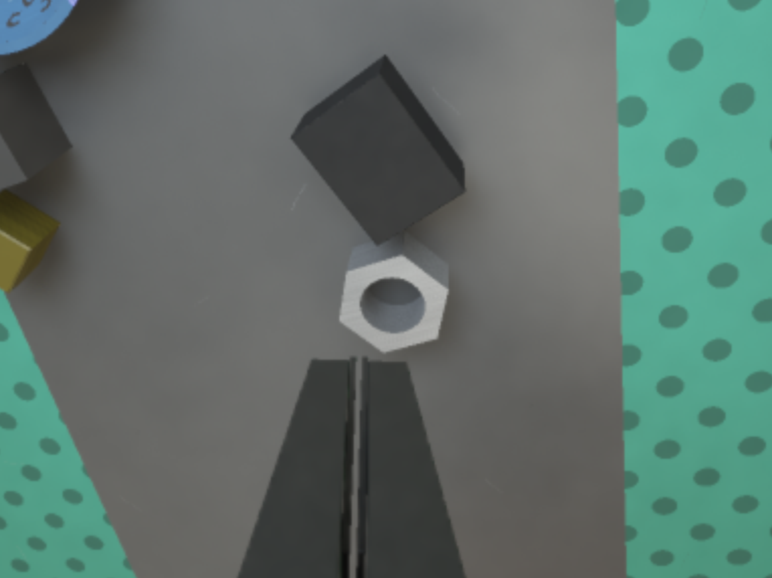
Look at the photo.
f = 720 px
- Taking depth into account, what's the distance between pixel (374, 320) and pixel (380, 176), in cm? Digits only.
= 6.7
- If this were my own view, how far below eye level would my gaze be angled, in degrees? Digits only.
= 59
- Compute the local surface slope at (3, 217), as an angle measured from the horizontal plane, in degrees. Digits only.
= 89
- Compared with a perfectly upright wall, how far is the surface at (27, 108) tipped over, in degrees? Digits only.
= 0
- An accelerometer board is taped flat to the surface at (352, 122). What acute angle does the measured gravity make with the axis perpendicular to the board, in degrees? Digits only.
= 0
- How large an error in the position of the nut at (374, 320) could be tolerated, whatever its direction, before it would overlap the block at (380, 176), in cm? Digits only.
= 0.9
